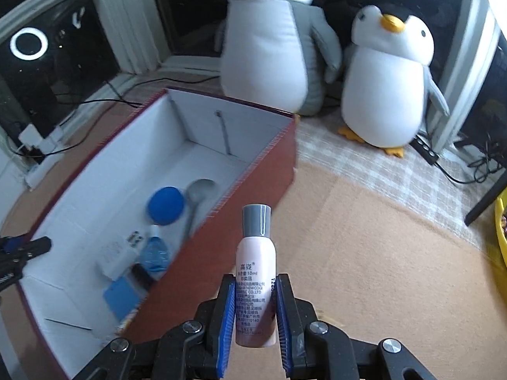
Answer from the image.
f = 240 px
Prompt: Moving the center of a region of interest from the grey cap at column 257, row 214 over to the blue lid, is the horizontal move to the right or left?
Response: left

Prompt: When resizing the outline of the grey cap at column 257, row 214 to match the blue lid, would a scale factor below 1 be an error?
Response: yes

Prompt: Which would use up more space in a suitcase: the grey cap at column 257, row 214 or the blue lid?
Response: the blue lid

Prompt: If the blue lid slid sideways at a constant speed, which way, right or left, would get it out of the photo sooner?
Response: left

Prompt: If someone said the blue lid is nearer the camera than the grey cap at column 257, row 214, would they be right or wrong?
Response: wrong

Prompt: If a portrait-mode effect kept the foreground crisp and blurred the background, which of the grey cap at column 257, row 214 or the blue lid would end up blurrier?
Response: the blue lid

